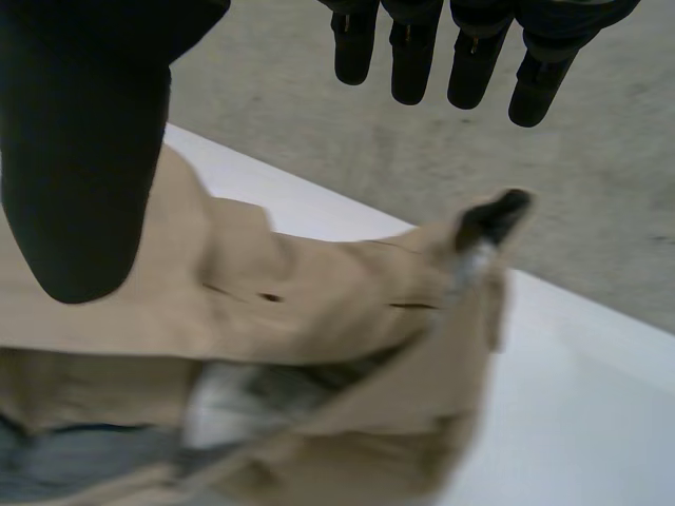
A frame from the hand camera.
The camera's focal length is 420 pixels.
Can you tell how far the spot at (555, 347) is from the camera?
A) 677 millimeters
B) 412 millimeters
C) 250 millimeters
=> B
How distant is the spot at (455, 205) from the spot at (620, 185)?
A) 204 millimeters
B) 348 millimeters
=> A
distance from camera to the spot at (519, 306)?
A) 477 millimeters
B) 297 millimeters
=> A
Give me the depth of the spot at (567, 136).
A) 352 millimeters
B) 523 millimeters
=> B
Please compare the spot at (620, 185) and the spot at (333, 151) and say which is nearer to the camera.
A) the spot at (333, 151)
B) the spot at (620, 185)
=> B
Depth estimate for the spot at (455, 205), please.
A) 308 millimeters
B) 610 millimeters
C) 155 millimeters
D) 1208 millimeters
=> B
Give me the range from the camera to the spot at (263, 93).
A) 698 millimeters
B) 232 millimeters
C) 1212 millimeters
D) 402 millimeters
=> A
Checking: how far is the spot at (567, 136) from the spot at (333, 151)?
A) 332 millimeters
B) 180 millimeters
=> A
